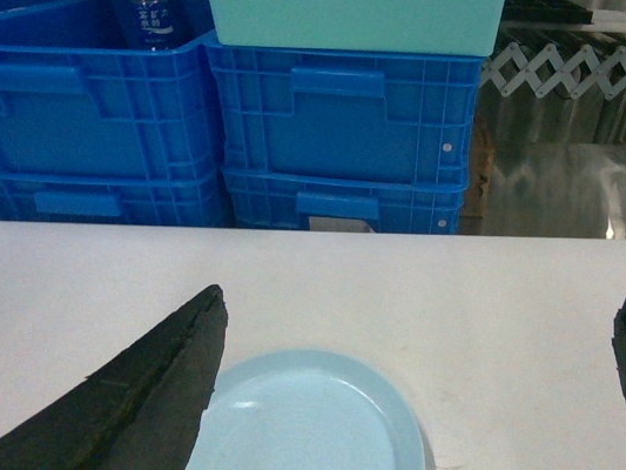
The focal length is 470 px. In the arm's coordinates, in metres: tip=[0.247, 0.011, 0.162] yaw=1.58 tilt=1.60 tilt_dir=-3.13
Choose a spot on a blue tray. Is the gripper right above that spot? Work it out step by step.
Blue tray: at (305, 417)
Spot straight below the gripper: below the image
Offset right in the image ≈ -0.064 m
Offset up in the image ≈ 0.156 m
Image right, in the arm's axes = (cos(yaw), sin(yaw)) = (cos(1.58), sin(1.58)) = (-0.009, 1.000)
Image up, in the arm's axes = (-sin(yaw), cos(yaw)) = (-1.000, -0.009)
Move = offset right × image right + offset up × image up = -0.064 × (-0.009, 1.000) + 0.156 × (-1.000, -0.009) = (-0.155, -0.065) m
Target = tip + move = (0.247, 0.011) + (-0.155, -0.065) = (0.092, -0.054) m
Distance to move = √((-0.155)² + (-0.065)²) = 0.168 m
Lined up (within 0.02 m)? 0.168 ≥ 0.02, so no
